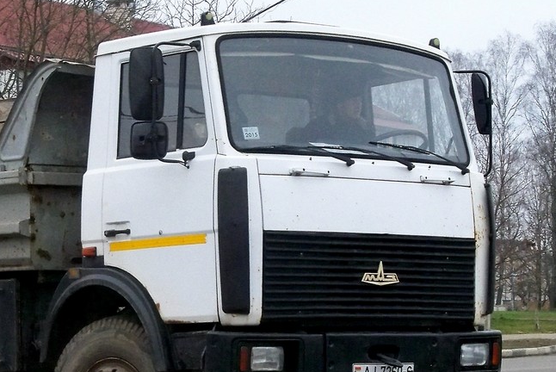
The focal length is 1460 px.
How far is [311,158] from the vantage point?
800 centimetres

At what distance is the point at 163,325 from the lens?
26.2ft

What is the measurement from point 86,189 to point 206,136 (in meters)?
1.00

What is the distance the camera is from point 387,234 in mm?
8118

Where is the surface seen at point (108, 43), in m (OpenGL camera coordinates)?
(-1.02, 0.86, -8.76)

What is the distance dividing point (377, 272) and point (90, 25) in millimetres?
25520

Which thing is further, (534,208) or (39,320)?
(534,208)

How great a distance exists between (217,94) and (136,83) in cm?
46

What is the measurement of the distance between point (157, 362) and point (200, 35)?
186 cm

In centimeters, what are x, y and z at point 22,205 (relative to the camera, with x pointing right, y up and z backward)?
(-155, -12, -881)

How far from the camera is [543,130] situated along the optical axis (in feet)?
235

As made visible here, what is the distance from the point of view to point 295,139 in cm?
813

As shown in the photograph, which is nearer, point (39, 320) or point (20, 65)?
point (39, 320)

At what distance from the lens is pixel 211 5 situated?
114 feet

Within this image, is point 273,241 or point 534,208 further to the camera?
point 534,208

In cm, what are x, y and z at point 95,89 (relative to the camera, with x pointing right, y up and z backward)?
(-110, 58, -876)

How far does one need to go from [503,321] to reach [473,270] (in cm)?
4471

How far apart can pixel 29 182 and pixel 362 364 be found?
7.59 feet

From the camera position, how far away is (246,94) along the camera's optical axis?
8.12 meters

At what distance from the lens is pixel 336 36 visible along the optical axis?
28.3 feet

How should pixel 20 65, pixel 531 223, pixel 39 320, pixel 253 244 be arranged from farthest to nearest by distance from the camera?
pixel 531 223 → pixel 20 65 → pixel 39 320 → pixel 253 244

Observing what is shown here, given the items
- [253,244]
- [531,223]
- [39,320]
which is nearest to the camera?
[253,244]

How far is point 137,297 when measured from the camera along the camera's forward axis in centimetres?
807
